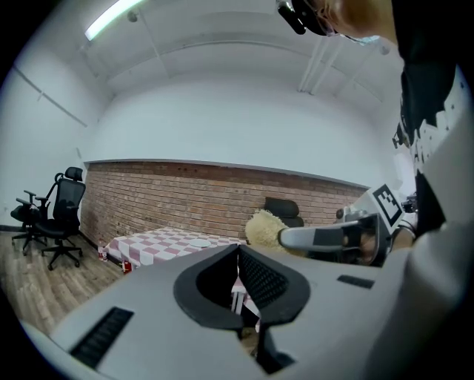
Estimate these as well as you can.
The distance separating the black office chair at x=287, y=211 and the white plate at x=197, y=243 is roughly 78.1 centimeters.
